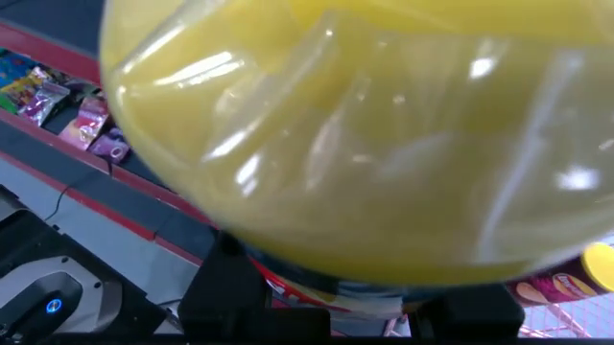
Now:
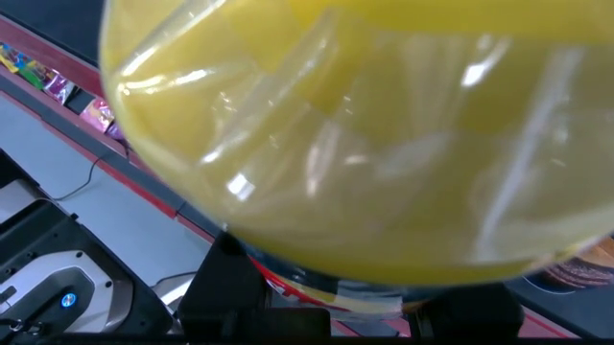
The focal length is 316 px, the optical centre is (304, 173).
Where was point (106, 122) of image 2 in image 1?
[87, 140]
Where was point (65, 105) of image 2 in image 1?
[42, 127]
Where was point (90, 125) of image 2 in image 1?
[70, 144]
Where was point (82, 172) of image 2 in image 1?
[49, 202]
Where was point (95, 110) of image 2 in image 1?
[75, 130]
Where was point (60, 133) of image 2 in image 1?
[25, 164]
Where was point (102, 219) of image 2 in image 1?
hidden
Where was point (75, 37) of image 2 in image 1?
[87, 41]
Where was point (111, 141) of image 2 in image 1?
[93, 158]
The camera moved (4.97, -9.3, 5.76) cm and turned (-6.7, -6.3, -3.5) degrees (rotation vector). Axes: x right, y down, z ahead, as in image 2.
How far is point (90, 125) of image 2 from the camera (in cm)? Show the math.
Same point in image 1: (70, 144)
Lens distortion: small
Without the rotation = (70, 144) rotated by (6.7, 6.3, 3.5) degrees = (119, 97)
Shift in x = 119 - 90 = 29 px
Pixels from centre = 119 - 304 = -185 px
Depth = (focal length · move right - pixels from centre · move ahead) / shift = (316 · 4.97 - (-185) · 5.76) / 29 = (1570.52 - (-1065.6)) / 29 = 2636.12 / 29 = 90.9 cm
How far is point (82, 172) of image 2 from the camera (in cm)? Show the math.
Same point in image 1: (49, 202)
Lens distortion: small
Without the rotation = (49, 202) rotated by (6.7, 6.3, 3.5) degrees = (102, 151)
Shift in y = 151 - 172 = -21 px
Pixels from centre = 151 - 173 = -22 px
Depth = (focal length · move down - pixels from centre · move ahead) / shift = (316 · (-9.3) - (-22) · 5.76) / (-21) = (-2938.8 - (-126.72)) / (-21) = -2812.08 / (-21) = 133.9 cm
